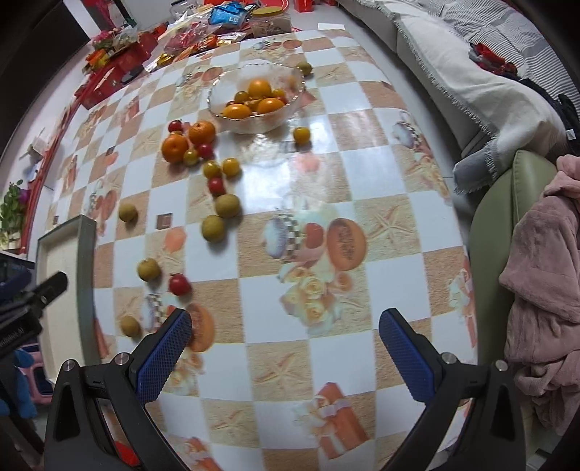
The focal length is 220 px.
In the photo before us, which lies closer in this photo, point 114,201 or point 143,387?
point 143,387

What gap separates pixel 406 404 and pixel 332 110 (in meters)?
0.366

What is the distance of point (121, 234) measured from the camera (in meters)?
0.250

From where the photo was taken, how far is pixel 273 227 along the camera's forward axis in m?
0.227

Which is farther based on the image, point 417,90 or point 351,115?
point 417,90

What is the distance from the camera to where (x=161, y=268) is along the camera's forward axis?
23.2 centimetres

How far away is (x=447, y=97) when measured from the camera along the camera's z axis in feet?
1.801

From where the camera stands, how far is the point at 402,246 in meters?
0.203

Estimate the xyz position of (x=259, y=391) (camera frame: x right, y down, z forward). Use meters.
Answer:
(-0.026, 0.145, 0.191)

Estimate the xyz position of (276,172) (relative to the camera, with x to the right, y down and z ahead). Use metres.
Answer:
(-0.009, -0.085, 0.242)

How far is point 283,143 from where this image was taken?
9.89 inches

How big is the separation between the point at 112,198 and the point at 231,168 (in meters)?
0.214

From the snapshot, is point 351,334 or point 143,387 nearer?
point 143,387

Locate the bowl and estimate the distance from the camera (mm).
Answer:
(218, 90), 241 mm

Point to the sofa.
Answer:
(454,50)

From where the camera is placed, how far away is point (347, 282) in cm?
20.6

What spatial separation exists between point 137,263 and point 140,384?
0.229 meters

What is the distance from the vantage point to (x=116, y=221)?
10.09 inches

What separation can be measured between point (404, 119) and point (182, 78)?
416 mm
